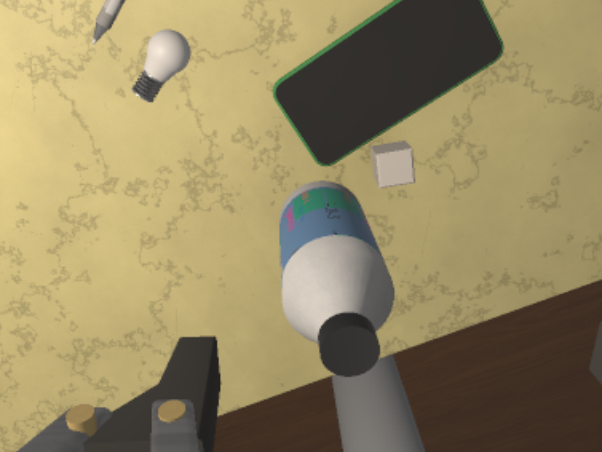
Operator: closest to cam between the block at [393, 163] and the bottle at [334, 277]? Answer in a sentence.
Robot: The bottle is the nearer one.
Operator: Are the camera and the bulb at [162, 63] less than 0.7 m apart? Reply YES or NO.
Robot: YES
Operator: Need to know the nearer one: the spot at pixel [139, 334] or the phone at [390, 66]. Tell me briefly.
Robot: The phone at [390, 66].
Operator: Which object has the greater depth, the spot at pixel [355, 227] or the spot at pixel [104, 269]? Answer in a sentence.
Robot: The spot at pixel [104, 269] lies farther out.
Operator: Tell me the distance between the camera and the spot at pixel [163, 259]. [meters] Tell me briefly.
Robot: About 0.446 m from the camera.
